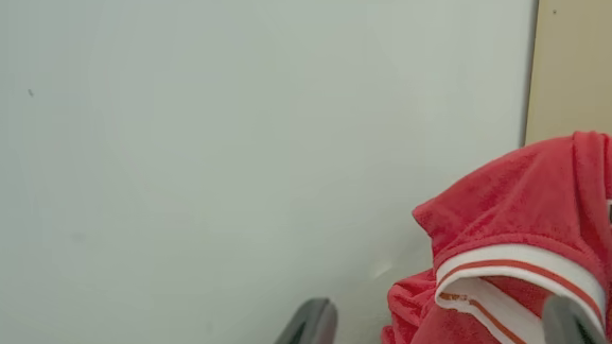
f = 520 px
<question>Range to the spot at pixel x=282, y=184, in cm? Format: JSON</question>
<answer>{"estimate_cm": 85.0}</answer>
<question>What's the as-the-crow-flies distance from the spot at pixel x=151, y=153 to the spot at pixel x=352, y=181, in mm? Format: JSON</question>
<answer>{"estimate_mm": 398}</answer>
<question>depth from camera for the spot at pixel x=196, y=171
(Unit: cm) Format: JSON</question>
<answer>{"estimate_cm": 73.3}</answer>
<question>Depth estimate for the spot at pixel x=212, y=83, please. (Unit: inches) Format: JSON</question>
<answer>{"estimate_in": 29.2}</answer>
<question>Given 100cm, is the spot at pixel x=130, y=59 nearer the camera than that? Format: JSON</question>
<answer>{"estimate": true}</answer>
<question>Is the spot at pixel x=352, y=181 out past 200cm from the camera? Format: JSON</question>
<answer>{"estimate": false}</answer>
